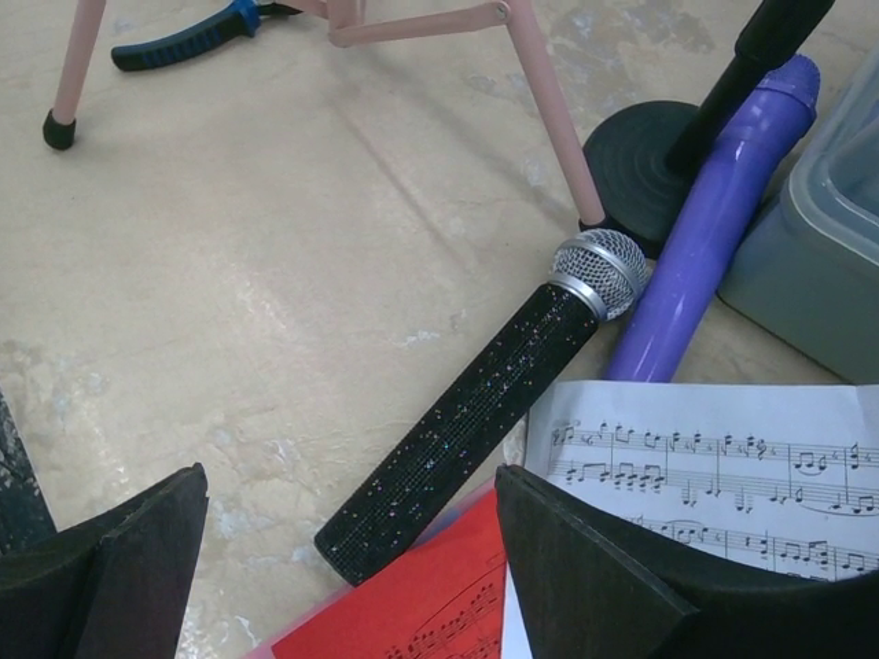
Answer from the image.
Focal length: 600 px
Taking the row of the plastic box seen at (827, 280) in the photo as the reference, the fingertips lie below it.
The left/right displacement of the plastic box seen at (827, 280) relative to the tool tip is 216 mm to the right.
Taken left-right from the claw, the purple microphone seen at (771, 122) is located 228 mm to the right.
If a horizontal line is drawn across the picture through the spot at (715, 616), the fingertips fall above it.
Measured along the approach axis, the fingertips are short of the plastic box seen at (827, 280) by 128 mm.
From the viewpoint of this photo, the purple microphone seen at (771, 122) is 319 mm away.
